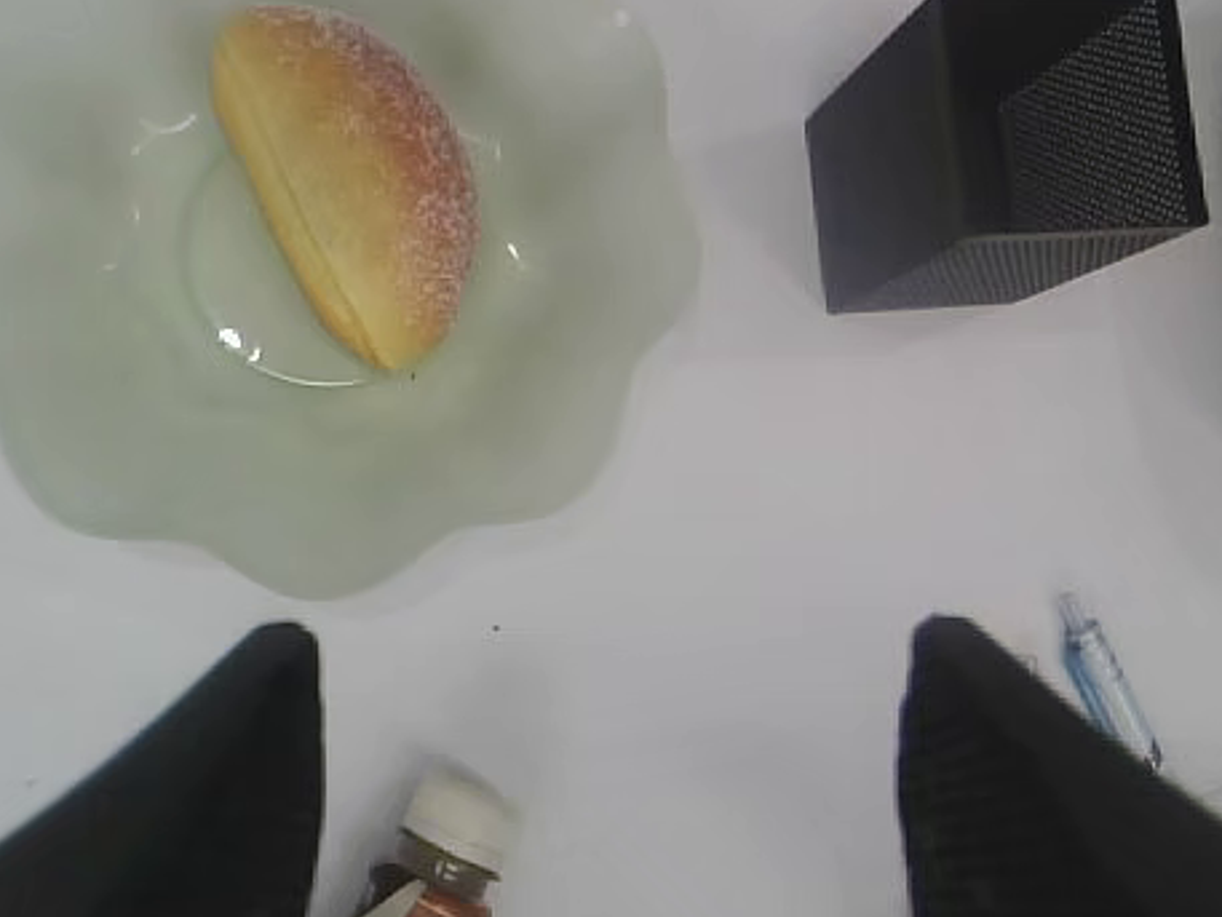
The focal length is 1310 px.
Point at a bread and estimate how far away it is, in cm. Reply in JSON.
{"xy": [351, 175], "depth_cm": 37.0}
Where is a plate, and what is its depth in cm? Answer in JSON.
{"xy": [84, 439], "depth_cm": 36.8}
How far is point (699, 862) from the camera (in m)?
0.42
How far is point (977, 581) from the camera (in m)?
0.45
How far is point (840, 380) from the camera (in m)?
0.46
